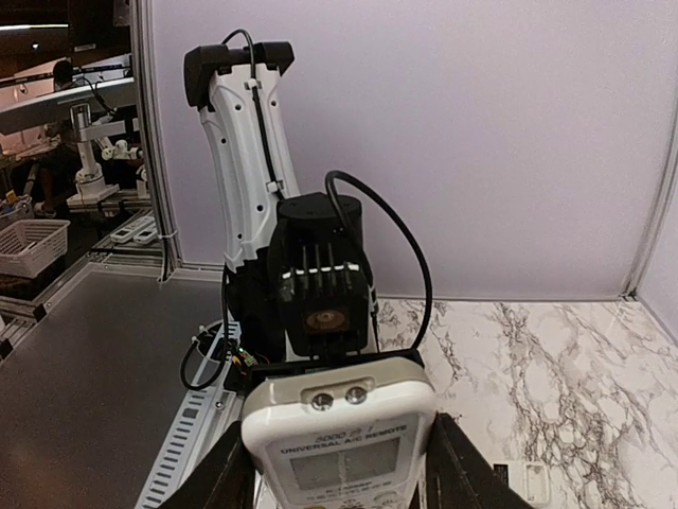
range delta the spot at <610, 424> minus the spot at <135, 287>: -29.7 cm
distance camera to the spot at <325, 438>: 7.8 cm
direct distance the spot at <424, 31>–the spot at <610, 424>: 63.6 cm
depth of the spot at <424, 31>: 49.2 cm
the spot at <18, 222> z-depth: 103.4 cm
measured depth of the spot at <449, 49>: 50.2 cm
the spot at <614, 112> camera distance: 51.2 cm
